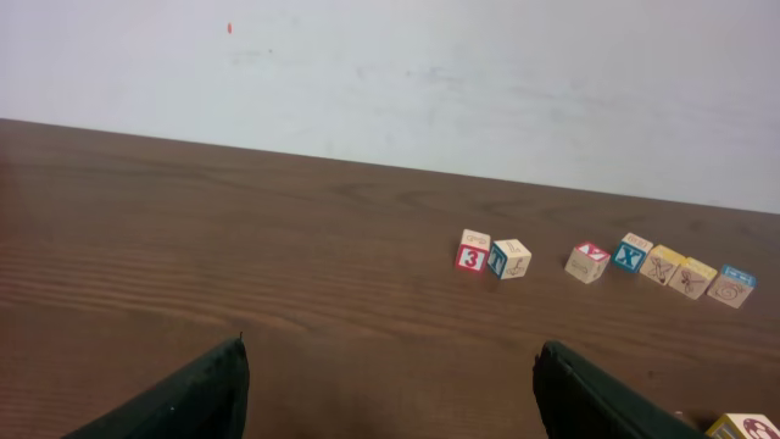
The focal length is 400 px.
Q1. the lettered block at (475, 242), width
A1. 30 millimetres

